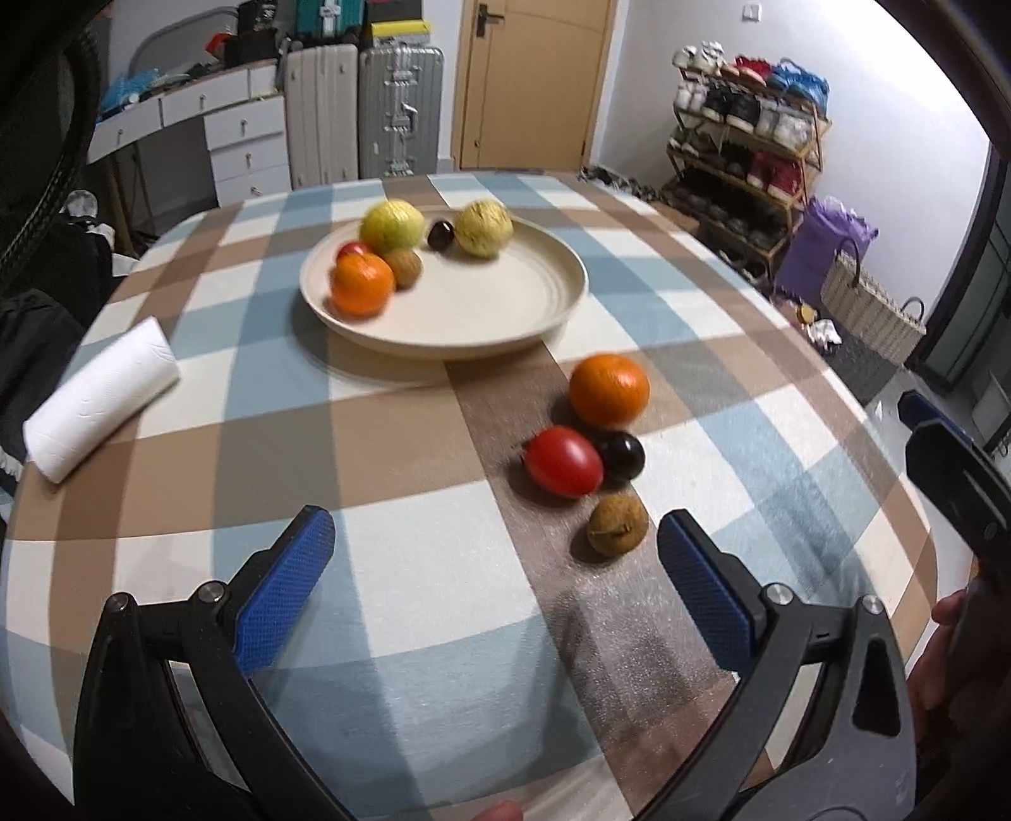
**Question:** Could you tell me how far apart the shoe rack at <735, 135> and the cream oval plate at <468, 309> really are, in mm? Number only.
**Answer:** 1742

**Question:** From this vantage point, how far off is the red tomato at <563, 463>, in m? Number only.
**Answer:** 0.155

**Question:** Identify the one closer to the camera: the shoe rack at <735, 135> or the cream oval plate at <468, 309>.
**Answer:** cream oval plate

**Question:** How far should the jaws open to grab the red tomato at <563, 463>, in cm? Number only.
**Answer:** 3.4

